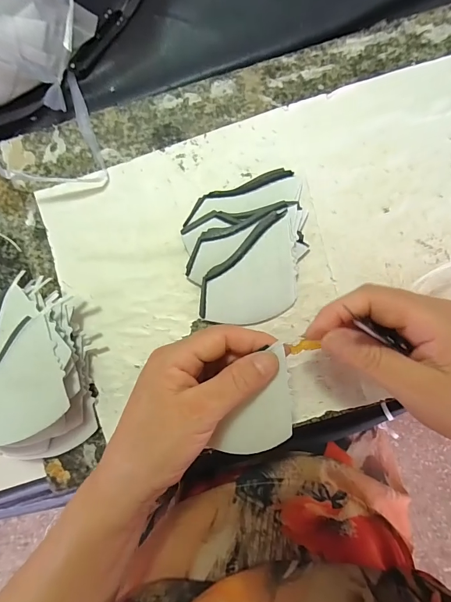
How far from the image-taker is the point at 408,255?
0.984 feet

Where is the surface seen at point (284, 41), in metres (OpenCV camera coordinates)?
(0.050, -0.221, 0.328)

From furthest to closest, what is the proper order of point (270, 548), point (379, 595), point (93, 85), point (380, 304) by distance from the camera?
point (93, 85), point (270, 548), point (379, 595), point (380, 304)

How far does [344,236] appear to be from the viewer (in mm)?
304

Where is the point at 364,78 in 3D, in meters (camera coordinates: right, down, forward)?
(0.114, -0.182, 0.313)

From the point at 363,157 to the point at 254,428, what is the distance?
235 millimetres

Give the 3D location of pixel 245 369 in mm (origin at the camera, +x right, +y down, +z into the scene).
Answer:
(12, 43, 223)

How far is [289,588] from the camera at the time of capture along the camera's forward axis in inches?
9.59

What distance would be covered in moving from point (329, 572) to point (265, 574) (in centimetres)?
5.1

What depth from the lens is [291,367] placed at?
297 mm

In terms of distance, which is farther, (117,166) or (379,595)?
(117,166)

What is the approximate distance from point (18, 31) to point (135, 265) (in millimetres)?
195

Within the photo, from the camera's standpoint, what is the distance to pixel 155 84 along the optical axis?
0.338 meters

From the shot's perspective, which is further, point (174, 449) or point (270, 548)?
point (270, 548)

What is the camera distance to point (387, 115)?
31.0cm

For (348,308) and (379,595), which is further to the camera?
(379,595)

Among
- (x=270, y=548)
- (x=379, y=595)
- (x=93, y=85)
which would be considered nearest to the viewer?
(x=379, y=595)

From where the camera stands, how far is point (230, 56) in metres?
0.333

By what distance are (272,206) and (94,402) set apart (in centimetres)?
21.4

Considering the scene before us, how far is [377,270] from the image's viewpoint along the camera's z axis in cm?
30.0

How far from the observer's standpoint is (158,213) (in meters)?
0.307

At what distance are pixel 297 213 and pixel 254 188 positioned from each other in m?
0.042

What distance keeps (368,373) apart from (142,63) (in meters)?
0.326
